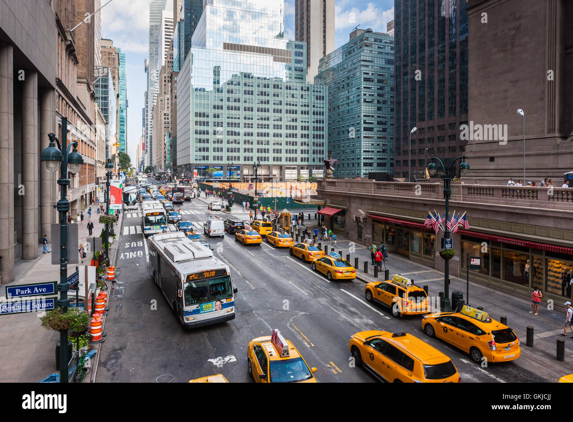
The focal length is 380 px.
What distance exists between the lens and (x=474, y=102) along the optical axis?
119 feet

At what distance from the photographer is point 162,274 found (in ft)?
65.0

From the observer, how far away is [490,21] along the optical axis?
114 ft

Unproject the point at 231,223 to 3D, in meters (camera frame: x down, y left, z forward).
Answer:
(1.40, 6.35, 43.78)

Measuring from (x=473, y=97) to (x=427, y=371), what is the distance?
33.1m

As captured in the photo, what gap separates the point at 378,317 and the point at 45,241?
27690mm

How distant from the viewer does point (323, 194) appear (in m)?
45.2

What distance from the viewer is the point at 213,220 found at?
136ft

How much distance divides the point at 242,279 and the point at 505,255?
1598cm

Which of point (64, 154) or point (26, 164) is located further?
point (26, 164)

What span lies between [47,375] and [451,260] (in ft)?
78.0

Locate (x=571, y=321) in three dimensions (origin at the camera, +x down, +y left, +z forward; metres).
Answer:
(4.73, -12.28, 16.28)

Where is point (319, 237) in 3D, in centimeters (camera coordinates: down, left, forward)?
(291, -365, 4203)

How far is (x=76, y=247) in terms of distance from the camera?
11.1 meters

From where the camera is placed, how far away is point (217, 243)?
120ft

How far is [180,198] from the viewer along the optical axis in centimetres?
7906

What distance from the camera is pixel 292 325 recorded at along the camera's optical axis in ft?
54.5

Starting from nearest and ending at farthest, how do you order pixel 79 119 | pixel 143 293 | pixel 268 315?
1. pixel 268 315
2. pixel 143 293
3. pixel 79 119

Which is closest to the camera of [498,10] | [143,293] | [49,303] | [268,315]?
[49,303]

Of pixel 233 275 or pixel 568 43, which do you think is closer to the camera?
pixel 233 275

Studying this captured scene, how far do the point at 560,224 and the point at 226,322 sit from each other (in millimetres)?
17063

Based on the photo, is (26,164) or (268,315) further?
(26,164)

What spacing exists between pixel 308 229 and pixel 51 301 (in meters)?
36.9
